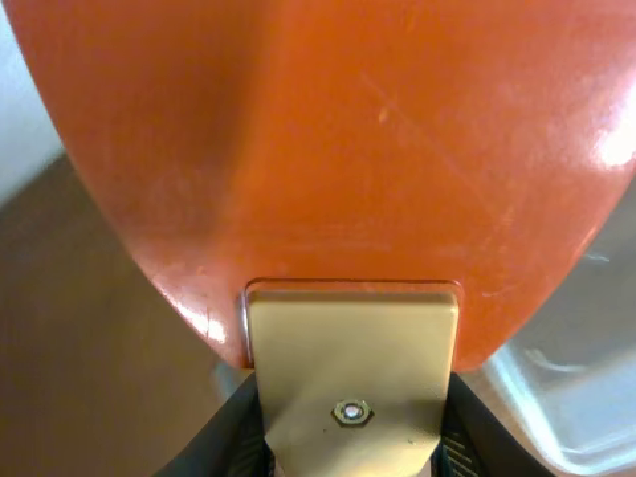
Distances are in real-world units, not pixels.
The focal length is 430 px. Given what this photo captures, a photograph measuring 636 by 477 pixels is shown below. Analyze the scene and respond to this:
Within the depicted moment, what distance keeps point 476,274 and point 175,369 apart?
0.42 meters

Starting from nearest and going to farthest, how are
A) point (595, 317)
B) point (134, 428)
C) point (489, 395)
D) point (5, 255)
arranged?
point (595, 317), point (489, 395), point (134, 428), point (5, 255)

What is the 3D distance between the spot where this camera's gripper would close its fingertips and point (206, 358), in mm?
358

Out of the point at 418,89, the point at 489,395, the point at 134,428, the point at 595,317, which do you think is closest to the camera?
the point at 418,89

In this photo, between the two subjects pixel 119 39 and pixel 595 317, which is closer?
pixel 119 39

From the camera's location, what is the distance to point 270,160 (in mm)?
68

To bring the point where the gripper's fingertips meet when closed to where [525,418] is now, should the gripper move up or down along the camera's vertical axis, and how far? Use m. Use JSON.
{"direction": "down", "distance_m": 0.111}

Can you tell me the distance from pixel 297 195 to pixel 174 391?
16.66 inches

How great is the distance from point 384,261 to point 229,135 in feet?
0.10

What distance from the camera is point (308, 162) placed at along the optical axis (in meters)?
0.07

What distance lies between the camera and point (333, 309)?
0.233ft

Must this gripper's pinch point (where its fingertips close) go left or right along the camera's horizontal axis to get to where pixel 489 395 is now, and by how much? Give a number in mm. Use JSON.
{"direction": "right", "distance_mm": 133}

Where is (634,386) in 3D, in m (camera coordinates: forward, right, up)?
(0.304, 0.241, -0.113)

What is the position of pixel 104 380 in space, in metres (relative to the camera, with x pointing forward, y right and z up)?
(0.465, -0.221, -0.148)

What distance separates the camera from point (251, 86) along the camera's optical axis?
0.212 feet

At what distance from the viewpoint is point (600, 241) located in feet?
1.02

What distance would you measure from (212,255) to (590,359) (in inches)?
13.54

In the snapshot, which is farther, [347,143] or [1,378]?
[1,378]

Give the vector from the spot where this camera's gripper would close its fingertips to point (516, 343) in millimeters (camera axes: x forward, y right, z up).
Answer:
(237, 151, -51)

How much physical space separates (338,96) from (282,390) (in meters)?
0.05

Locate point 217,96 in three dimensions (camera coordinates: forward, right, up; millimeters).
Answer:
(65, -15, 21)

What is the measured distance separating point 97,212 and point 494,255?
0.47m

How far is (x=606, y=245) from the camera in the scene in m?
0.31

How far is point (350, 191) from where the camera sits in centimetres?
6.8

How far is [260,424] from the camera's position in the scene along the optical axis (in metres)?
0.08

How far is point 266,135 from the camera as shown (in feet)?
0.22

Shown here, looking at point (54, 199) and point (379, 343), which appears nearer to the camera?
point (379, 343)
